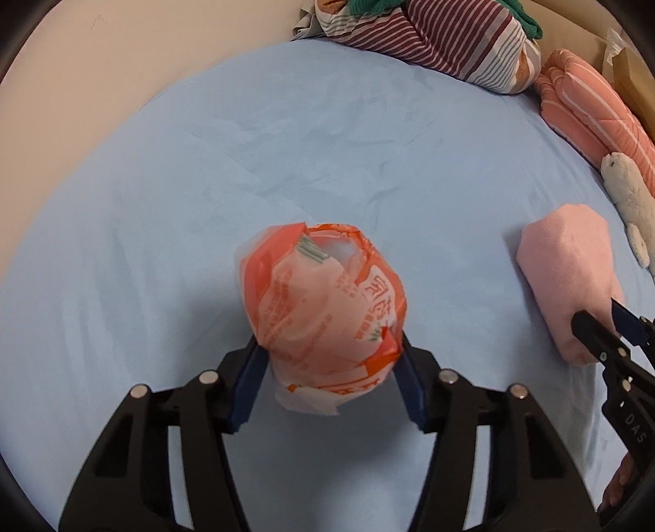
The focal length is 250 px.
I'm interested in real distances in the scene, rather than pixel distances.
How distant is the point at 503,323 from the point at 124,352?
0.263 m

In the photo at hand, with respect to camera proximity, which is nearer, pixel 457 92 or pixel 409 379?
pixel 409 379

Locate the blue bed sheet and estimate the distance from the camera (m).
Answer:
[287, 164], 0.199 m

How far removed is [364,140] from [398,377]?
206 millimetres

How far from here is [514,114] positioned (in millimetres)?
306

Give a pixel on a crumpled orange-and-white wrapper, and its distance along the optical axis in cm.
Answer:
[324, 311], 8.8 cm

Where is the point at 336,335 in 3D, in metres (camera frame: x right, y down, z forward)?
(0.002, 0.025, 0.087)

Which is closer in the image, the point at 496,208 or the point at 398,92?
the point at 496,208

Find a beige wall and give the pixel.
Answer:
(102, 82)

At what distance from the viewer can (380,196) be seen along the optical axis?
0.606ft

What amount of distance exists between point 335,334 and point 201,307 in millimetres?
98

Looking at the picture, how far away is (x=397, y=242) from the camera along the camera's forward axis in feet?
0.546

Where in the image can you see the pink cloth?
(569, 278)

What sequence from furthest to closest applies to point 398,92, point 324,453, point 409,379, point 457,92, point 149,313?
point 457,92, point 398,92, point 149,313, point 324,453, point 409,379

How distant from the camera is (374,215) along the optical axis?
17.6cm

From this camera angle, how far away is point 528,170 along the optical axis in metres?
0.224

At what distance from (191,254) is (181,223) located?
0.034 metres

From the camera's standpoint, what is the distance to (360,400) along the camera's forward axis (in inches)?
4.76

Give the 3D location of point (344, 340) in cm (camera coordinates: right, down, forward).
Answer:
(0.6, 2.6, 8.7)

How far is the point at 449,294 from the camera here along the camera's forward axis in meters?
0.150

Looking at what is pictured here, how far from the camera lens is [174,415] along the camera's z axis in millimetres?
62
